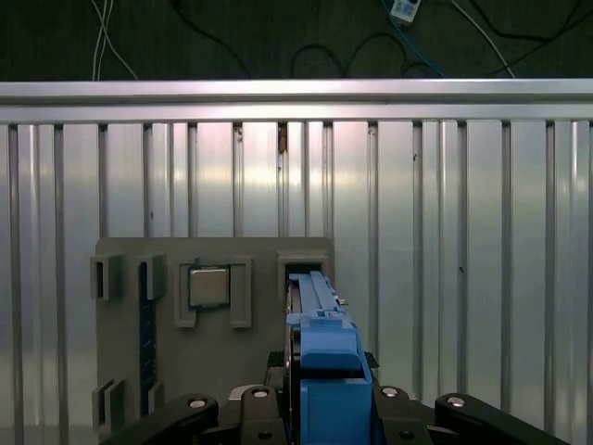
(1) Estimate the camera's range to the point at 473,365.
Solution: About 0.328 metres.
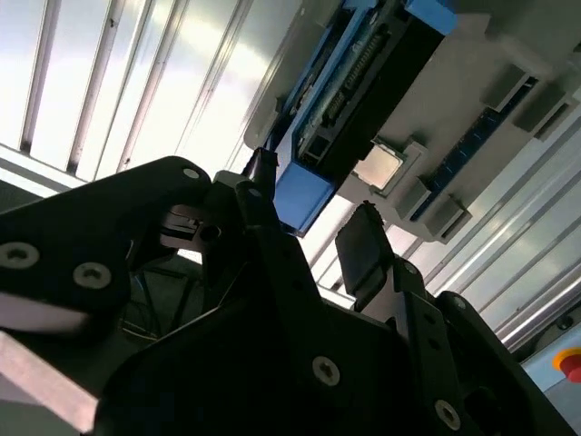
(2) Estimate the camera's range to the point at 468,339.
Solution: About 0.103 metres.
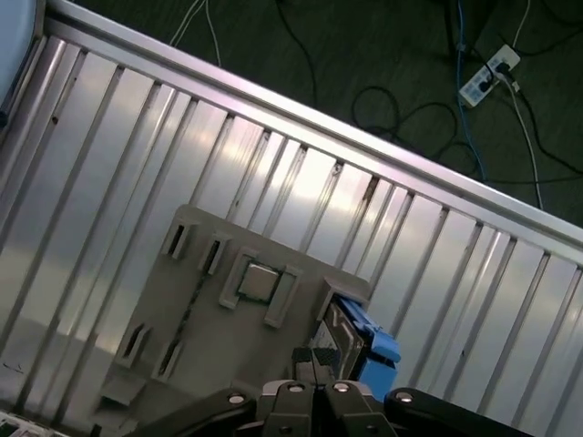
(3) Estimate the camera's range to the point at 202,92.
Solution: About 0.363 metres.
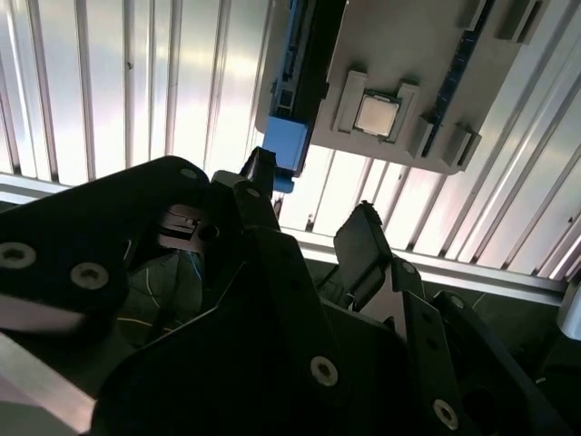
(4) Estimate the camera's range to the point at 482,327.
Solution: About 0.104 metres.
